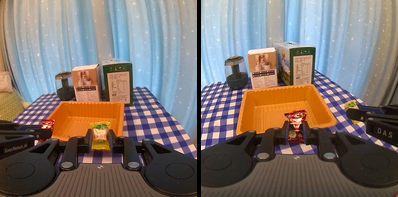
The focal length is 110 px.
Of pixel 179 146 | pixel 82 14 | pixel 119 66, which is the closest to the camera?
pixel 179 146

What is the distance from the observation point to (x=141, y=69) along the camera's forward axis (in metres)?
0.708

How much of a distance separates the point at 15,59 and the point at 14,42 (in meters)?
0.224

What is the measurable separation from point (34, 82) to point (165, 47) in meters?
1.346

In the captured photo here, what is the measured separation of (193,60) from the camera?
20.95 inches

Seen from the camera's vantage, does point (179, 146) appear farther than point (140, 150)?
Yes

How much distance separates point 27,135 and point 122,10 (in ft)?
2.826

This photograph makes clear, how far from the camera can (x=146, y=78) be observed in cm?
72.5

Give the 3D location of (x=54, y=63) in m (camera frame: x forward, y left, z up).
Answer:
(0.948, 0.398, 0.325)

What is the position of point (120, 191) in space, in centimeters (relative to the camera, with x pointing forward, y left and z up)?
(3.6, -0.9, -4.0)

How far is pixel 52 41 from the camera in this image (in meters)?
0.850

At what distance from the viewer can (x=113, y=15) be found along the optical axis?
2.037 feet

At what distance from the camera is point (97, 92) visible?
0.593 m

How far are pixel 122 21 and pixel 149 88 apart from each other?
1.699ft

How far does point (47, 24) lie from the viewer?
2.539 ft

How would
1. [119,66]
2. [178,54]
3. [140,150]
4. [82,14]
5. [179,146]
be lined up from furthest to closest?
[82,14]
[178,54]
[119,66]
[179,146]
[140,150]

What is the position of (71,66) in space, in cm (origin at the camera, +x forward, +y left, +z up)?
(89.5, 22.5, 26.4)

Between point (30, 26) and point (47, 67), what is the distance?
0.505m

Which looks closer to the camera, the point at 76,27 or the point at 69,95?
the point at 69,95

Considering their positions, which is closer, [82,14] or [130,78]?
[130,78]

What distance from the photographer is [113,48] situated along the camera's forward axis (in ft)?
2.249

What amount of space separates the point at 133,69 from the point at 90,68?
0.335 metres

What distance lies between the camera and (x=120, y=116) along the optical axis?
1.181ft
